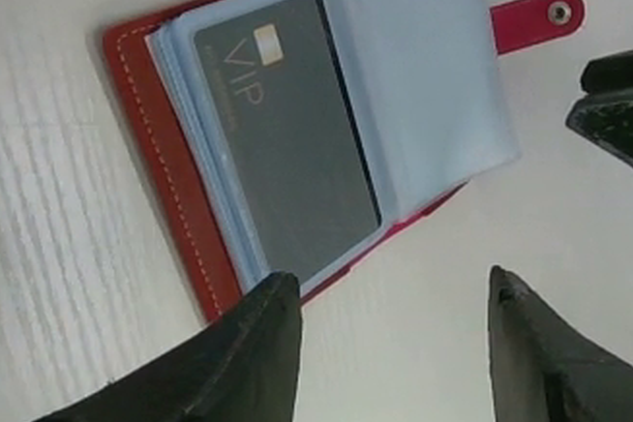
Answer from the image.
To line up with the grey credit card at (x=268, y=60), the gripper must shift left.
Looking down the gripper's axis, the fingertips are behind the grey credit card by 4 in.
